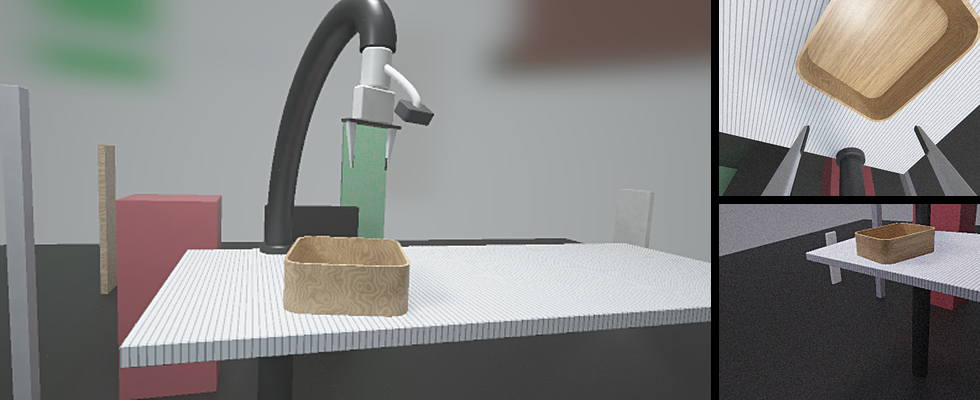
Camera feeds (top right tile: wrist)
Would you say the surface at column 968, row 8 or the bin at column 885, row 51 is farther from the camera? Looks like the bin at column 885, row 51.
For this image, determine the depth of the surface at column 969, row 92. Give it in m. Roughly 0.374 m.
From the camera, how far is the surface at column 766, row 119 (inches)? Estimated at 15.6 in.
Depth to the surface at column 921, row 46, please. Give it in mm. I'd say 305 mm.
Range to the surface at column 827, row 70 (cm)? That's 32.6 cm.
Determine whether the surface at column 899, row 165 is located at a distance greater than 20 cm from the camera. yep
